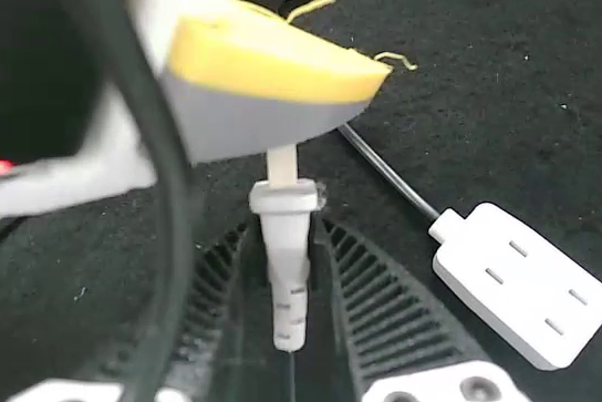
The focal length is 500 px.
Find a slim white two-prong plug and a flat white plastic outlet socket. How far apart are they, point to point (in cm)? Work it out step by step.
Slim white two-prong plug: pixel (281, 276), depth ≈ 12.2 cm
Flat white plastic outlet socket: pixel (525, 281), depth ≈ 15.3 cm
Offset across the image ≈ 7.2 cm
Depth offset = 15.3 - 12.2 = 3.1 cm
Distance = √(offset across the image² + depth offset²) = √(7.2² + 3.1²) = 7.8 cm
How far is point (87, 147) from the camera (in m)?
0.076
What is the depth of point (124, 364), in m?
0.079
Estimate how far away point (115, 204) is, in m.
0.188
